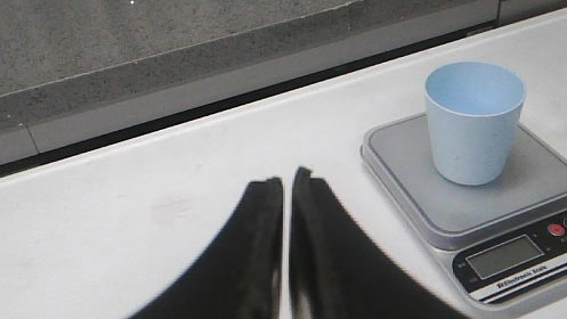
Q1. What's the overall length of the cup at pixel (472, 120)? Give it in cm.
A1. 10.1

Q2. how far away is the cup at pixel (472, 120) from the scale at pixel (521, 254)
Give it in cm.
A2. 10.9

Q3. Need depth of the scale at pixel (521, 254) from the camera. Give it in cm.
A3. 42.2

